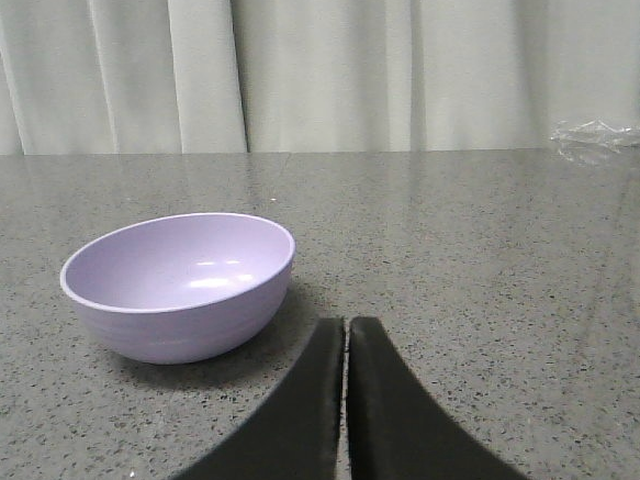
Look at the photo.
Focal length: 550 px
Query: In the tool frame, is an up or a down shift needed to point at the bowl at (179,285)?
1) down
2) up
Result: 1) down
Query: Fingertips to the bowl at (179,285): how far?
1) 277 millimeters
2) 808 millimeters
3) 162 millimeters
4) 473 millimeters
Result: 1) 277 millimeters
